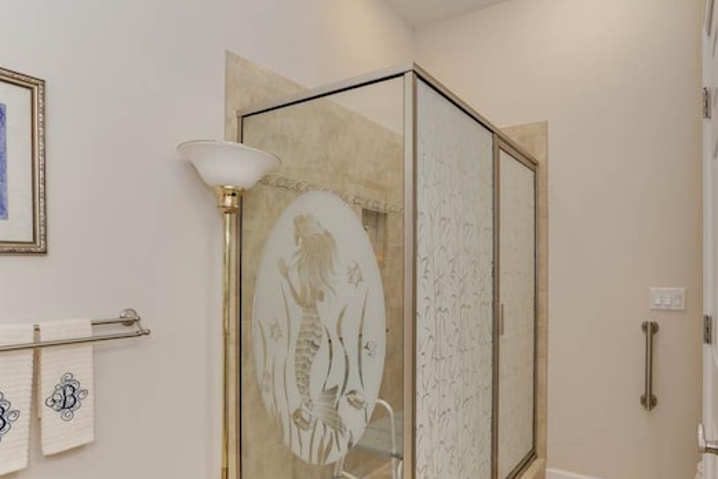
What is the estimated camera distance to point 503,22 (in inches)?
114

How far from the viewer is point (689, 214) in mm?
2291

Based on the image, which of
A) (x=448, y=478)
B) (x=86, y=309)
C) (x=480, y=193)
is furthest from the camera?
(x=480, y=193)

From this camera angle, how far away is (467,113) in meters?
1.90

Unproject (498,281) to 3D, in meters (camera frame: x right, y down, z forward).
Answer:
(0.67, 0.20, 2.17)

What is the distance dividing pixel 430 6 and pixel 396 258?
7.10ft

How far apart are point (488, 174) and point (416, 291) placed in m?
0.87

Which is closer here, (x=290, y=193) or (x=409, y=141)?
(x=409, y=141)

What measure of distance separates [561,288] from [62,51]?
254cm

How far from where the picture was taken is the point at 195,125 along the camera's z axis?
5.78 feet

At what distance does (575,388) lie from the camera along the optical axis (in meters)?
2.55

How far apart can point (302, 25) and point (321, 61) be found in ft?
0.63

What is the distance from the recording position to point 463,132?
188cm

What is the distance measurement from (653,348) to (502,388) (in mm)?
876

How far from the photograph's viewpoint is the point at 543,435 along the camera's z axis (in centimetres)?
262

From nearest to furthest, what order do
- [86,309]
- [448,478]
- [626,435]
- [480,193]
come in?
[86,309] < [448,478] < [480,193] < [626,435]

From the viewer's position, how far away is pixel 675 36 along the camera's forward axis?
2379mm

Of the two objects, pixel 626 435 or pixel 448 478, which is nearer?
pixel 448 478

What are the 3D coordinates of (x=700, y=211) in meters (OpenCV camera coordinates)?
(1.73, -0.14, 2.26)

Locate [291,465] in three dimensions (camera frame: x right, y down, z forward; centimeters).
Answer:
(-26, 89, 177)

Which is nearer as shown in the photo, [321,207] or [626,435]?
[321,207]

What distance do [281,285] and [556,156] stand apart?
1.84m

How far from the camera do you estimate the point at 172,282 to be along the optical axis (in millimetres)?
1666
